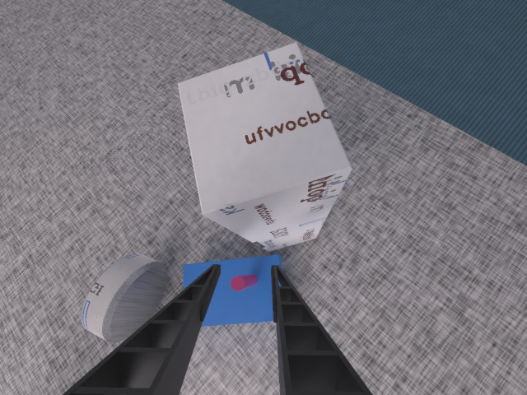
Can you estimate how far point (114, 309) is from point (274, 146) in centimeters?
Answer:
22.3 cm
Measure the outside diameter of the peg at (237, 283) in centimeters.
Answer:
1.1 cm
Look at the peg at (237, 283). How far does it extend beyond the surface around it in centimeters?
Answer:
6.0 cm
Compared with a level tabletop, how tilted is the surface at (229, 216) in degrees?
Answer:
90°
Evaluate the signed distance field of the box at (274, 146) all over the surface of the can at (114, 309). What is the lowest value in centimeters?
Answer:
12.0 cm
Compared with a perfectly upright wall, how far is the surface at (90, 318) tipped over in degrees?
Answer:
63°
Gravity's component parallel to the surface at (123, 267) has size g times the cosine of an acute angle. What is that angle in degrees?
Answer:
44°
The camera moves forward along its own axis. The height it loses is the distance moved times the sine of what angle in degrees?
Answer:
71°
